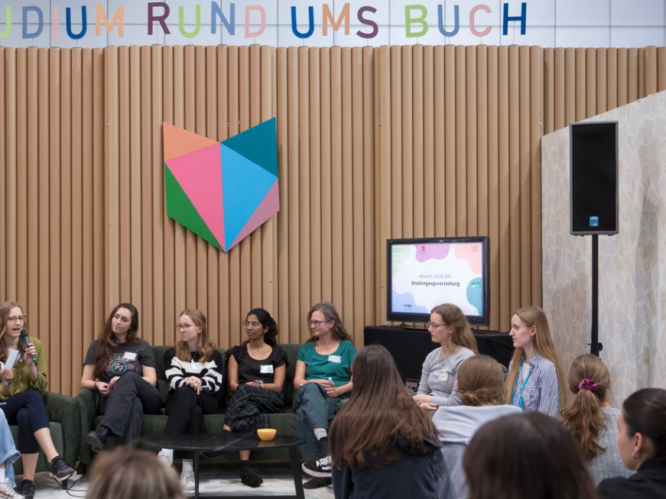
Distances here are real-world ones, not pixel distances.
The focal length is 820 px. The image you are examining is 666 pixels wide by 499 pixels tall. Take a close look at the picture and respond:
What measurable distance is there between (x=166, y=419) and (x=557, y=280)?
3041 mm

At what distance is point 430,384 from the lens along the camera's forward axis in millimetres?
5011

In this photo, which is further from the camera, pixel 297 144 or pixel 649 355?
pixel 297 144

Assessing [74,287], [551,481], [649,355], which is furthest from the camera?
[74,287]

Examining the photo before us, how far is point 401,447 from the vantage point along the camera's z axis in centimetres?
282

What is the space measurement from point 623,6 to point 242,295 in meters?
6.82

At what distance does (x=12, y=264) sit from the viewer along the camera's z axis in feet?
20.4

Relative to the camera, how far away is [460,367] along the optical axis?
3.20 metres

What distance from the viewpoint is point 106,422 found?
16.5ft

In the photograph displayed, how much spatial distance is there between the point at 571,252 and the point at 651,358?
1.12 m

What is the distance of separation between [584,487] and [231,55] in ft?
17.9

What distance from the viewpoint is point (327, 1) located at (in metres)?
10.0

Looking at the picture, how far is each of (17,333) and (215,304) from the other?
5.49 ft

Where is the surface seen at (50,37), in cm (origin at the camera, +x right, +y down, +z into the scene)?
(-344, -259, 976)

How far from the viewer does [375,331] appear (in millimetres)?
6092

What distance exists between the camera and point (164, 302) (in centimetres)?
634

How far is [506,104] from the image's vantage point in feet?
21.3

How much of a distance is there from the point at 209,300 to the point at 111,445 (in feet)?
5.07

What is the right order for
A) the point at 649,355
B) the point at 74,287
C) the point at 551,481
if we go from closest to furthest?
the point at 551,481, the point at 649,355, the point at 74,287

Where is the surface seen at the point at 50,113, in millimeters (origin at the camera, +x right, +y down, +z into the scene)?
(-2225, -1071, 6306)

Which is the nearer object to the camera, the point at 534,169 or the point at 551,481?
the point at 551,481

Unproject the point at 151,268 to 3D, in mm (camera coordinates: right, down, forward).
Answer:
(-1429, 150, 6335)

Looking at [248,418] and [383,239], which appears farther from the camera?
[383,239]
